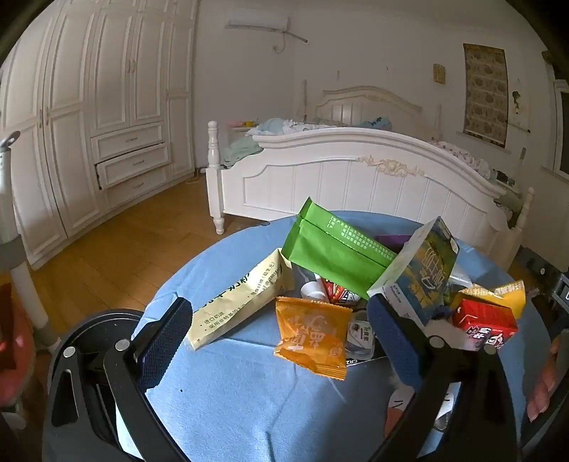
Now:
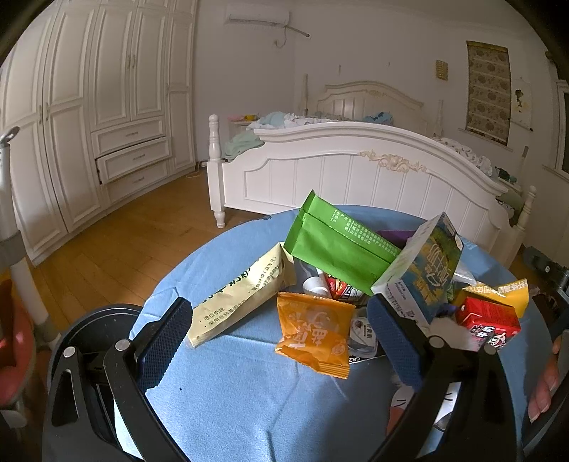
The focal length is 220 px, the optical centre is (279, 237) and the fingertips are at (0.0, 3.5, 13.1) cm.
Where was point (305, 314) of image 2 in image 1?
[303, 318]
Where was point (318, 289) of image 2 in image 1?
[316, 293]
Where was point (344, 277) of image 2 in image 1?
[341, 281]
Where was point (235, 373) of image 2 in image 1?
[235, 375]
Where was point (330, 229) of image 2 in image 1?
[327, 234]
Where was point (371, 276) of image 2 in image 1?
[368, 280]
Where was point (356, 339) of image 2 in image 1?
[353, 342]
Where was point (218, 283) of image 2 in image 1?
[218, 288]
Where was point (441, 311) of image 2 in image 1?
[437, 313]
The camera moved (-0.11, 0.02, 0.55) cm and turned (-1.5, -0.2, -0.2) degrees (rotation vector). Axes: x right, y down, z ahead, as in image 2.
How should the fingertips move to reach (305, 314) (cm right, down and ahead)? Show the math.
In image 1: (303, 318)
Lens distortion: small
With the camera's turn undone = (303, 318) rotated by (1.5, 0.2, 0.2) degrees = (303, 312)
Parallax in x = 303 - 305 = -2 px, too small to triangulate
Depth by eye ≈ 17.1 cm
Right of the camera ≈ 2.1 cm
Down from the camera ≈ 6.3 cm
From the fingertips = (right, down, depth) - fingertips = (2.1, 6.3, 17.1) - (0.0, 3.5, 13.1) = (2.1, 2.8, 4.0) cm
Would closing now pinch that exact spot? no
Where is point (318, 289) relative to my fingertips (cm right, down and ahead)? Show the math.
In image 1: (316, 293)
Lens distortion: small
With the camera's turn undone = (316, 293) rotated by (1.5, 0.2, 0.2) degrees = (316, 287)
Parallax in x = 316 - 318 = -2 px, too small to triangulate
Depth by eye ≈ 20.6 cm
Right of the camera ≈ 3.8 cm
Down from the camera ≈ 5.0 cm
From the fingertips = (right, down, depth) - fingertips = (3.8, 5.0, 20.6) - (0.0, 3.5, 13.1) = (3.8, 1.5, 7.5) cm
Would closing now pinch that exact spot? no
